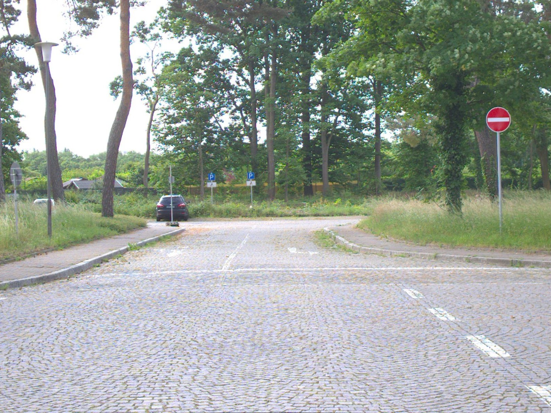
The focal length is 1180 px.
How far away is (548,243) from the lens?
26322mm

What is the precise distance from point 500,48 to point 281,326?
59.3ft

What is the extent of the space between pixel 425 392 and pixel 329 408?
0.97 m

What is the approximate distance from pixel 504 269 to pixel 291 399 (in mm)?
15235

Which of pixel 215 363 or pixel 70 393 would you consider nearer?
pixel 70 393

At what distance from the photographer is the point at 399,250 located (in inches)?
1158

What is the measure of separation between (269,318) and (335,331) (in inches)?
60.5

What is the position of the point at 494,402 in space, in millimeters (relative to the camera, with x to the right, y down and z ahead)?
(1549, 1383, 8382)

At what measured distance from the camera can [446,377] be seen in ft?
31.0

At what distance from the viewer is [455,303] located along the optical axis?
52.0 ft

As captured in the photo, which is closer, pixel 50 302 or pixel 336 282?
pixel 50 302

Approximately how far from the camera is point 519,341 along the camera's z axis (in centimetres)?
1159

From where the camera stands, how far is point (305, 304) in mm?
15758

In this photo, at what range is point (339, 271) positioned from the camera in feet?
73.7

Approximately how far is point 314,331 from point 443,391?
3.75m

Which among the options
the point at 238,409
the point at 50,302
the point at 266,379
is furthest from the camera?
the point at 50,302

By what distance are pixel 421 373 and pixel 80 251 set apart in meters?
21.3

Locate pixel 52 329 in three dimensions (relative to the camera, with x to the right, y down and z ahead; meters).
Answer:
(-2.49, 1.36, 13.12)

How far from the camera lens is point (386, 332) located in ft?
41.2

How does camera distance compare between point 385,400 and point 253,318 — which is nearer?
point 385,400

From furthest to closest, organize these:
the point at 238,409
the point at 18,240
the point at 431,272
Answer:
the point at 18,240 → the point at 431,272 → the point at 238,409

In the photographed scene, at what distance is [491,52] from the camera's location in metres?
29.3

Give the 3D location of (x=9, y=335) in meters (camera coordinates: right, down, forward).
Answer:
(-2.83, 1.37, 12.55)
